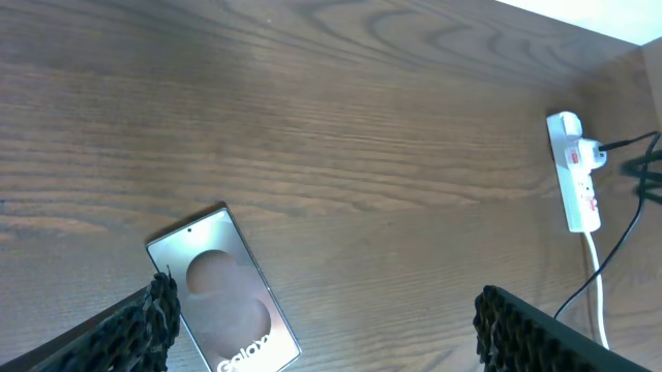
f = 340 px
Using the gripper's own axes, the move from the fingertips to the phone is 9.0 centimetres left, 17.7 centimetres down and 15.0 centimetres forward.
